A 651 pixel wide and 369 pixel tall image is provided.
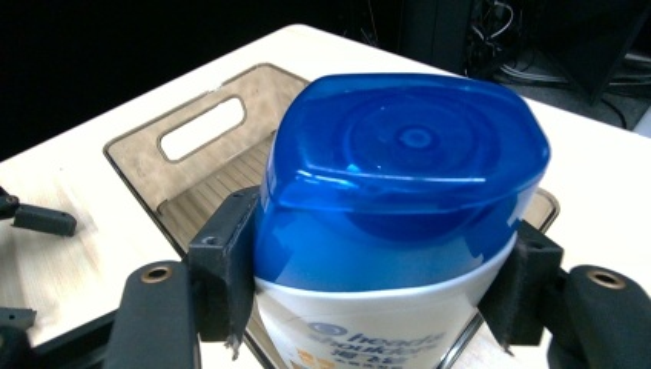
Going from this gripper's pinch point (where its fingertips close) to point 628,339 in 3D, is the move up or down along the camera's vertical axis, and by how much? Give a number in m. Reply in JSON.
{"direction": "down", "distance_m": 0.017}

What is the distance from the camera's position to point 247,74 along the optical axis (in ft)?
0.98

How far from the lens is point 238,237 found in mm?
74

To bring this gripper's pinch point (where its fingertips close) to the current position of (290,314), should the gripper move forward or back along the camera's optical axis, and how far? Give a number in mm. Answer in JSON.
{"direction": "back", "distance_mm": 34}

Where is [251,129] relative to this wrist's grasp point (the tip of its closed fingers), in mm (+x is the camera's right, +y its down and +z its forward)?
(-83, -61, 222)

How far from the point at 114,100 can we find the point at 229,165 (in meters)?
0.60

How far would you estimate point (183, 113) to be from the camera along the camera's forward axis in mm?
275

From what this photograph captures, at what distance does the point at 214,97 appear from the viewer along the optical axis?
0.948ft

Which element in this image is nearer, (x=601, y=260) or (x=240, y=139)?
(x=601, y=260)

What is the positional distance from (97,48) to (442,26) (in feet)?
3.44

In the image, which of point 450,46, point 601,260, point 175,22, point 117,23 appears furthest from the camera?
point 450,46

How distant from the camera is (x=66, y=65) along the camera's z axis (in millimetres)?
668

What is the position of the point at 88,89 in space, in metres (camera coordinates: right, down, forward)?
(-0.508, -0.202, 0.711)

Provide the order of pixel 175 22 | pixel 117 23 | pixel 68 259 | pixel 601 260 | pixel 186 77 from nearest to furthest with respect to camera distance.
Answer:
pixel 601 260, pixel 68 259, pixel 186 77, pixel 117 23, pixel 175 22

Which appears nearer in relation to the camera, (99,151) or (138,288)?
(138,288)

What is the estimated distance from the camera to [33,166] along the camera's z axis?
14.56 inches

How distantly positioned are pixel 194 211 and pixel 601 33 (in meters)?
1.35

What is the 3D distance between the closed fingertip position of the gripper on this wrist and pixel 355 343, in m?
0.05

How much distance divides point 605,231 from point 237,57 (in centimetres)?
47.1

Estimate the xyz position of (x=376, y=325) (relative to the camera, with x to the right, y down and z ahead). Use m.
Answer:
(0.011, 0.030, 0.072)

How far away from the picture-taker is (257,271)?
81mm

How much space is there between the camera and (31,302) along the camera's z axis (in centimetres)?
25.5

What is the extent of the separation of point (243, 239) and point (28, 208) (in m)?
0.29

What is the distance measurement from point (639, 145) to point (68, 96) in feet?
3.01

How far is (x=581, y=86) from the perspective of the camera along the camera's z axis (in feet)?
3.80

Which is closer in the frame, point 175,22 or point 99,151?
point 99,151

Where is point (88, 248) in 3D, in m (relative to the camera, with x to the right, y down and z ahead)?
(-0.203, 0.055, 0.284)
